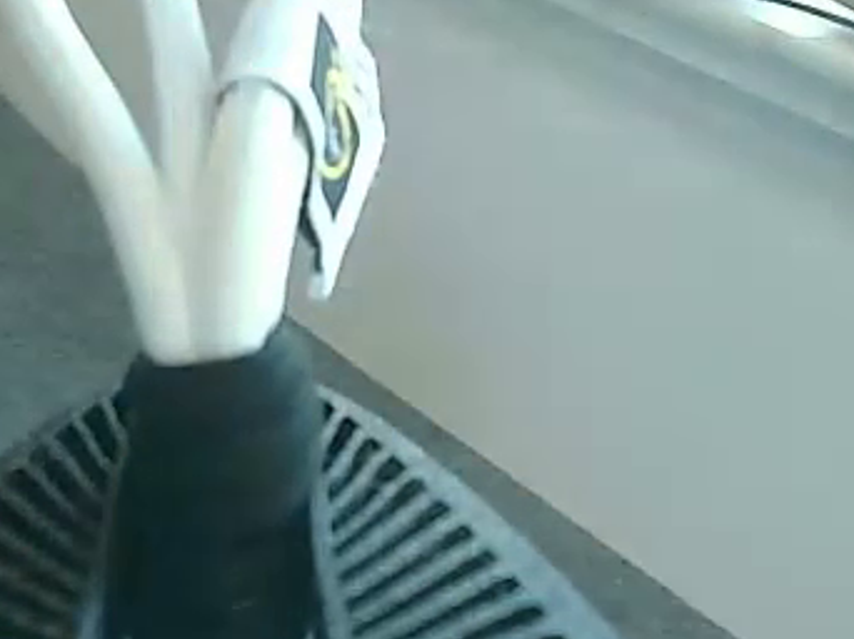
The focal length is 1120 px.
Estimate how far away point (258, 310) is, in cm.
9.7
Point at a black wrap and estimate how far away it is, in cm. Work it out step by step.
Location: (218, 473)
Edges: (118, 505), (307, 513)
Span in pixels = √((307 − 118)² + (513 − 505)²) = 189 px
Actual span ≈ 1.7 cm
Distance from the camera = focal length × actual span ÷ span in pixels = 1120 × 1.7 ÷ 189 = 10.1 cm
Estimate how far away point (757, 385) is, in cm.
48.7
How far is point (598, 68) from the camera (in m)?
0.51
